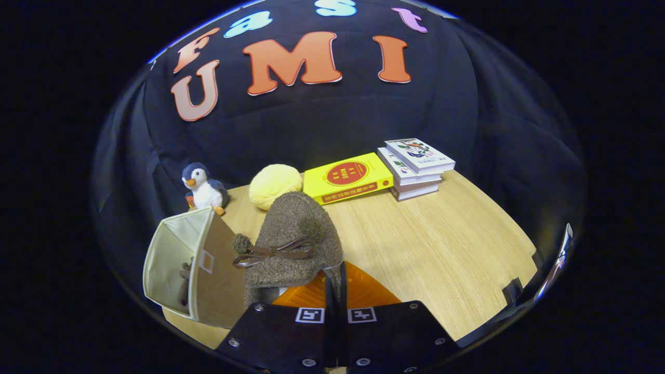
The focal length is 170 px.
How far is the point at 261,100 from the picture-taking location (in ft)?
1.701

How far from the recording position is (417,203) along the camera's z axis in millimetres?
461

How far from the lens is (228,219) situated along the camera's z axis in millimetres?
468

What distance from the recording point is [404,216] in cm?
42.5

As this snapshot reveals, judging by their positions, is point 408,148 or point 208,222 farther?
point 408,148

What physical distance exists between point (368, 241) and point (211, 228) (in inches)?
13.00

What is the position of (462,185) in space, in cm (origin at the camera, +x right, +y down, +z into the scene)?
(45.5, -3.6, 50.1)

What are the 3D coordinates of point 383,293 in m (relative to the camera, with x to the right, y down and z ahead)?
(0.029, 0.071, 0.086)

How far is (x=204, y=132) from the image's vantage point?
1.812 feet

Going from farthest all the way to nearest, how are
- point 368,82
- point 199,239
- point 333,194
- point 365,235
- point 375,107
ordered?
point 375,107 > point 368,82 > point 333,194 > point 365,235 > point 199,239

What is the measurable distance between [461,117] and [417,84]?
0.340 m

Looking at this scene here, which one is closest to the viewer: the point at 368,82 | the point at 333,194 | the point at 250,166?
the point at 333,194

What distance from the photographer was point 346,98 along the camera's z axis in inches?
22.48

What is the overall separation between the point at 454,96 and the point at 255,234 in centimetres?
109.1

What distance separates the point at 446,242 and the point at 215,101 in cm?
96.2

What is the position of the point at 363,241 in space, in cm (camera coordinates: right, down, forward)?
(6.1, 12.7, 37.5)

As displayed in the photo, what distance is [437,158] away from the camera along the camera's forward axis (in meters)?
0.481

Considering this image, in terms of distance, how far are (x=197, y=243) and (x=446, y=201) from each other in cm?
61.6

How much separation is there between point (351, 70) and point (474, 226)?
730 millimetres

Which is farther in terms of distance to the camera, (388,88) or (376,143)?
(376,143)

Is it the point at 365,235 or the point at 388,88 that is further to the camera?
the point at 388,88

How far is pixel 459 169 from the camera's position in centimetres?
84.6

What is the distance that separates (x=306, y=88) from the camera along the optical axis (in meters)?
0.520
